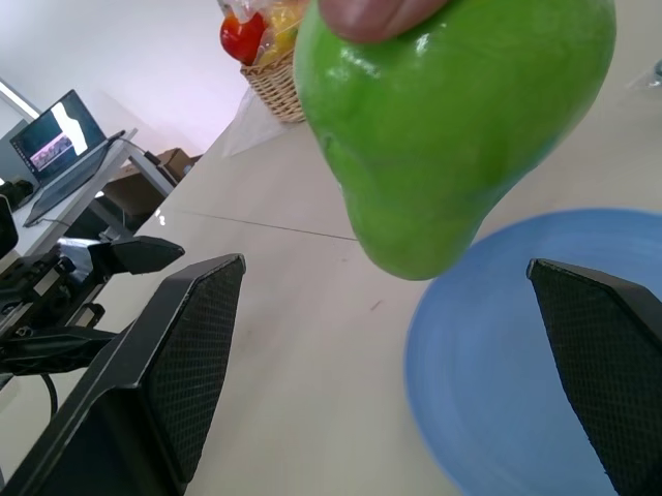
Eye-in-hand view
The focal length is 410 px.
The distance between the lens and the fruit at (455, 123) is 75 millimeters.
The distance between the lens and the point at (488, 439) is 221 millimeters.
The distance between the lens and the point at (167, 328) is 64 millimeters.
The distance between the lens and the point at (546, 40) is 67 millimeters.
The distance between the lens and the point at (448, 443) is 219 millimeters.
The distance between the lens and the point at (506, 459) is 210 millimeters.
